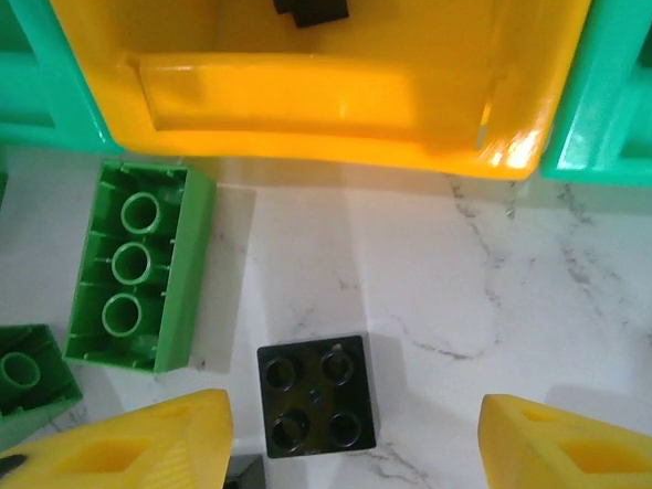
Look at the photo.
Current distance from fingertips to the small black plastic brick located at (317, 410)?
31 millimetres
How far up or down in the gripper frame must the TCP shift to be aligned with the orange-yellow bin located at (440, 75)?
up 66 millimetres
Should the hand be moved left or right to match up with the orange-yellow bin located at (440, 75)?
right
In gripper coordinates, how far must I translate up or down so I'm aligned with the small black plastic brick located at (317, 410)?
down 20 millimetres
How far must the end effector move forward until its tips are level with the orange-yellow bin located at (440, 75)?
40 millimetres
